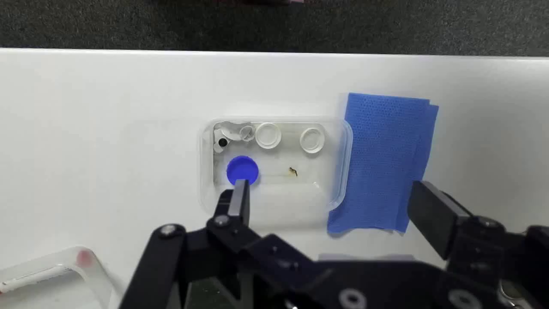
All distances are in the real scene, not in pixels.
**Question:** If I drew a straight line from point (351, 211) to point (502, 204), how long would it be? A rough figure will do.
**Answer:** 259 millimeters.

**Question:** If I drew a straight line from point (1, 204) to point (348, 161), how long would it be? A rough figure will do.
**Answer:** 395 millimeters.

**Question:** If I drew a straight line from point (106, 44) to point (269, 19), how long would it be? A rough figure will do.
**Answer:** 537 millimeters.

